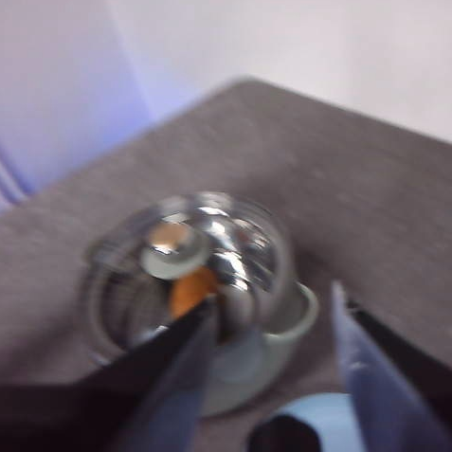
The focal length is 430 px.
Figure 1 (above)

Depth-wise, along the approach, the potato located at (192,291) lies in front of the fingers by 314 mm.
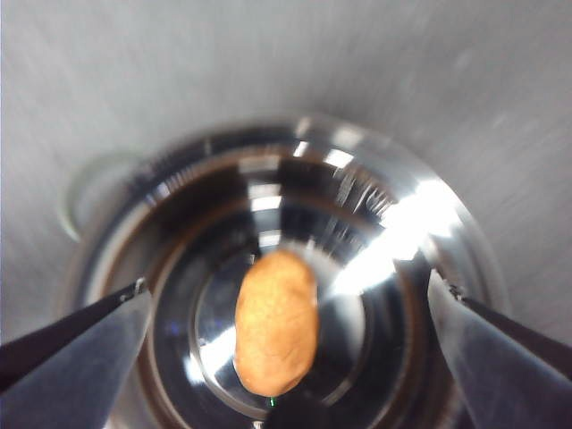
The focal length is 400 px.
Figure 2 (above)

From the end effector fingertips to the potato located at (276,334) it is 112 mm.
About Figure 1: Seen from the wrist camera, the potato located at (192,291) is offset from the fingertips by 96 mm to the left.
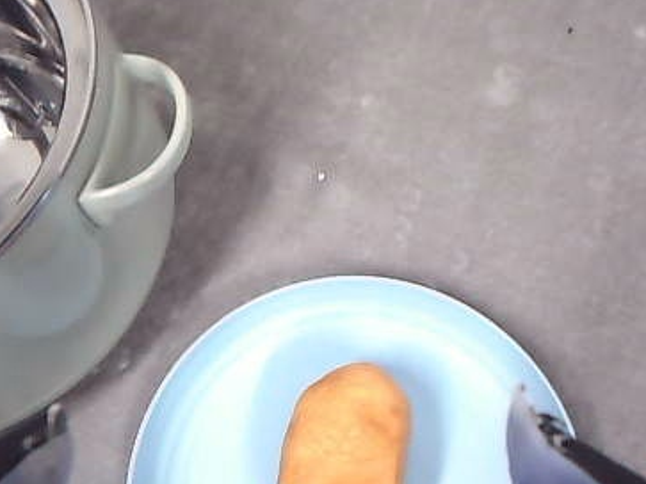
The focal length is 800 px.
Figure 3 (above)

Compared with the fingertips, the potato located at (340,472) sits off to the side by 19 mm to the right.
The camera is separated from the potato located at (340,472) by 321 mm.
